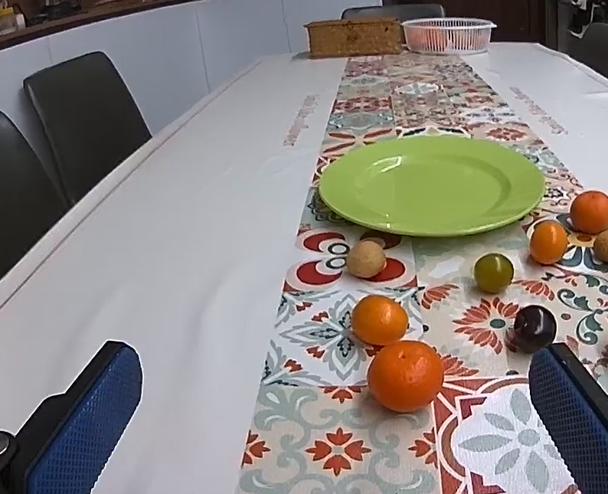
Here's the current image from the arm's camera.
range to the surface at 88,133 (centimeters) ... 113
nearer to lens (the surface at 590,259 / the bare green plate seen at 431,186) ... surface at 590,259
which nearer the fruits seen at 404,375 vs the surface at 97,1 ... fruits seen at 404,375
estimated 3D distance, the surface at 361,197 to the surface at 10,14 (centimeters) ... 153
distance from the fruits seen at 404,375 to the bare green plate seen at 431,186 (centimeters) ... 27
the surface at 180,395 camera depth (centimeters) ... 27
